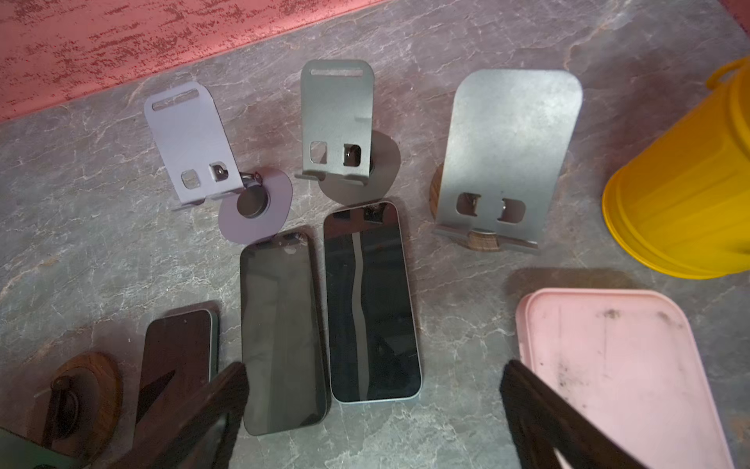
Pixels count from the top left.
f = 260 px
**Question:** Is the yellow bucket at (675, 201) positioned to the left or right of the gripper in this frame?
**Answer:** right

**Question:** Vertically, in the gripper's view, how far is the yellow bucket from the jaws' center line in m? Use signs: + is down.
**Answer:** -0.032

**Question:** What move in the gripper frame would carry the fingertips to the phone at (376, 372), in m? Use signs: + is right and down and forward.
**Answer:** +0.006, +0.093, +0.070

